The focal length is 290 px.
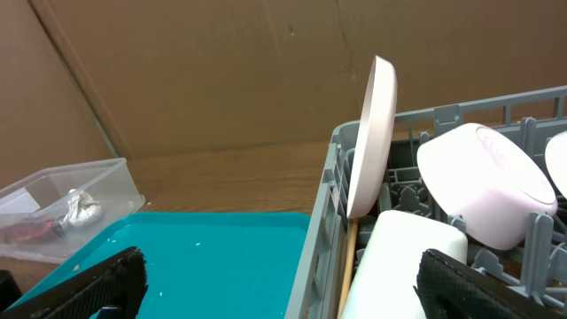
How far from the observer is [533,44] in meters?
0.45

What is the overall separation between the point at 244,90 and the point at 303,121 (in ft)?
0.52

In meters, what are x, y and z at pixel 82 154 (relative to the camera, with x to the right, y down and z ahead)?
(-0.673, -0.012, 0.969)

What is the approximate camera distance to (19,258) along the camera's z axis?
546 millimetres

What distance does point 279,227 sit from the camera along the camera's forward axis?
415 millimetres

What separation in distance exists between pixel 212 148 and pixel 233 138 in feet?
0.28

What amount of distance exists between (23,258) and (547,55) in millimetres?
977

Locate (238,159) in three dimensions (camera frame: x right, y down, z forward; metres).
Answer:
(-0.102, 0.002, 0.702)

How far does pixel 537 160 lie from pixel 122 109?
3.202 ft

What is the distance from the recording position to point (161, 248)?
44.5 centimetres

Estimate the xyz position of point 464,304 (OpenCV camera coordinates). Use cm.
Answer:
(4.7, 3.7, 7.2)

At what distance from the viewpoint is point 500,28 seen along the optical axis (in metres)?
0.45

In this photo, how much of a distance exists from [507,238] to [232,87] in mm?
596

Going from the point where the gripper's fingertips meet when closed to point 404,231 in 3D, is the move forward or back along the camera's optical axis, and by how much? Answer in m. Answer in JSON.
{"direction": "forward", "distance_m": 0.100}

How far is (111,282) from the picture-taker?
3.00 inches

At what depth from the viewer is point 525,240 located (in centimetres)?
21.8

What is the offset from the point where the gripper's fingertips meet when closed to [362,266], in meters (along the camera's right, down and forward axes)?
(0.058, 0.042, 0.108)

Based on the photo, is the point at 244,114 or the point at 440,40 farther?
the point at 244,114

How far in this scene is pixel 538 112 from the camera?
468mm

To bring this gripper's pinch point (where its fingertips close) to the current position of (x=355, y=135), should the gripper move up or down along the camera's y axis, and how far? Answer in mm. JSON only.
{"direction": "up", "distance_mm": 69}

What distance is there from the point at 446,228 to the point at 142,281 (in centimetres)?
18.6

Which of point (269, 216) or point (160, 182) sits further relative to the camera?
point (160, 182)

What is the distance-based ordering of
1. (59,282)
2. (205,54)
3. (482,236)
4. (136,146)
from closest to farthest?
(482,236)
(59,282)
(205,54)
(136,146)

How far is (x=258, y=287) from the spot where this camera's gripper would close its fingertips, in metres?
0.26

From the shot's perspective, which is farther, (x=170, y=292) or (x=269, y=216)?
(x=269, y=216)

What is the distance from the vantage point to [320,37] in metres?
0.56

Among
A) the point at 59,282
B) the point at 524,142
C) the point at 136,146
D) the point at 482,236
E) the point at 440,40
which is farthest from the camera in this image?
the point at 136,146
